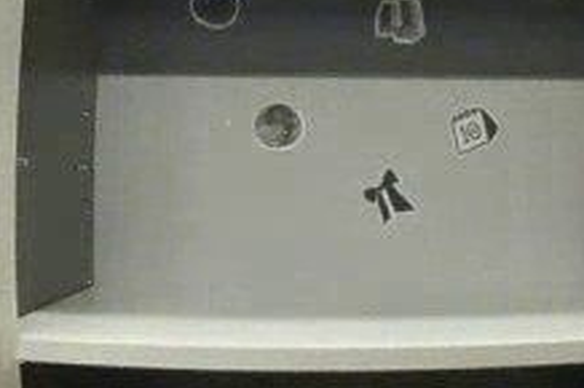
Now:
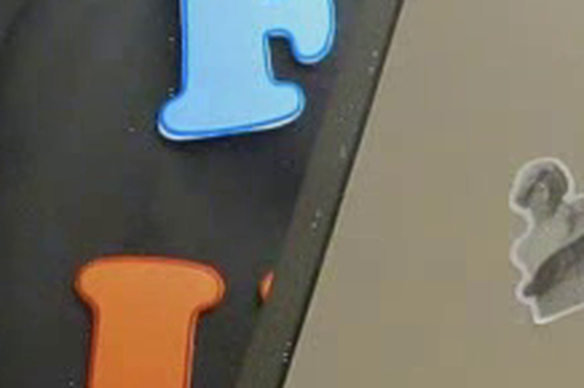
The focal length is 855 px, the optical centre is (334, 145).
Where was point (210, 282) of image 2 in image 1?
out of view
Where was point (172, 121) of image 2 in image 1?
out of view
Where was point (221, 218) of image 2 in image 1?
out of view
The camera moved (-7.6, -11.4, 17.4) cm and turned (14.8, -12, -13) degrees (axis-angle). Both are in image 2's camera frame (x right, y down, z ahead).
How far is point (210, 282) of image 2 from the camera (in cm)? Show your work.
Match in image 1: out of view, so can't triangulate
Estimated depth ~ 91.5 cm
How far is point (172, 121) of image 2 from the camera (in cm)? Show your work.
Match in image 1: out of view, so can't triangulate
Estimated depth ~ 100.5 cm
